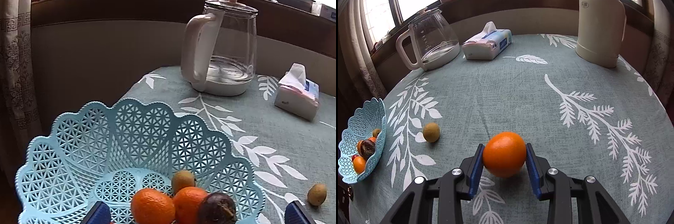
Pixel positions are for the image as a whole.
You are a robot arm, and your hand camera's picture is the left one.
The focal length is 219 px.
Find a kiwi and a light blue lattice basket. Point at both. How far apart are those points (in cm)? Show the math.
Kiwi: pixel (183, 181), depth ≈ 21.5 cm
Light blue lattice basket: pixel (141, 119), depth ≈ 25.1 cm
Offset across the image ≈ 8.2 cm
Depth offset = 25.1 - 21.5 = 3.6 cm
Distance = sqrt(offset across the image^2 + depth offset^2) = sqrt(8.2^2 + 3.6^2) = 9.0 cm
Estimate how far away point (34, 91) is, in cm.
69.9
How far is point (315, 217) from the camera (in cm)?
22.6
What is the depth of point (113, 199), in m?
0.20
